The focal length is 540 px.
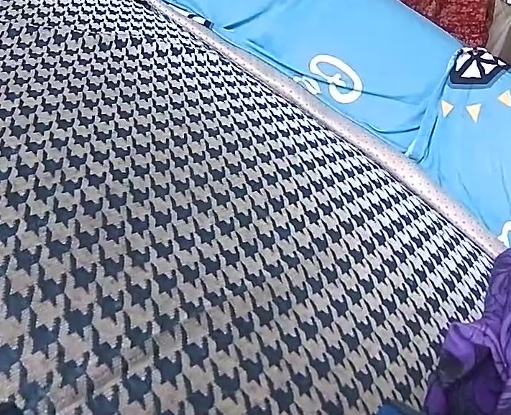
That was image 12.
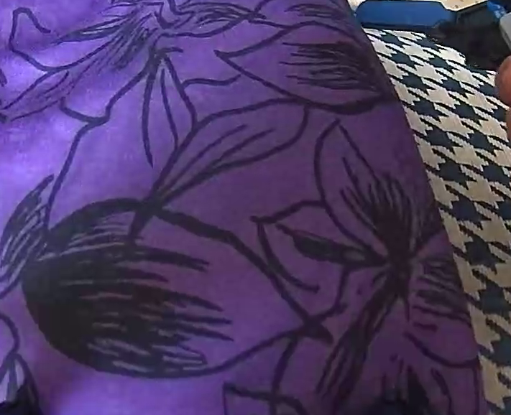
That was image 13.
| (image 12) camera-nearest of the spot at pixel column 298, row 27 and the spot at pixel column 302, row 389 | the spot at pixel column 302, row 389 |
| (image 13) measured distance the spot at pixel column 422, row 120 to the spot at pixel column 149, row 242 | 16.0 cm |
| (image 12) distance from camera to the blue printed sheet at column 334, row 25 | 65.6 cm |
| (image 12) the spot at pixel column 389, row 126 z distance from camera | 62.9 cm |
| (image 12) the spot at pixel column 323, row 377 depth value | 31.0 cm |
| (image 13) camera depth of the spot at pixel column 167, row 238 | 14.1 cm |
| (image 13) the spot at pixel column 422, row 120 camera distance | 24.5 cm |
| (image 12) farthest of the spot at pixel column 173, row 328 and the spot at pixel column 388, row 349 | the spot at pixel column 388, row 349 |
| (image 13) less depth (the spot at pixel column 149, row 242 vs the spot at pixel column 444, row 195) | the spot at pixel column 149, row 242 |
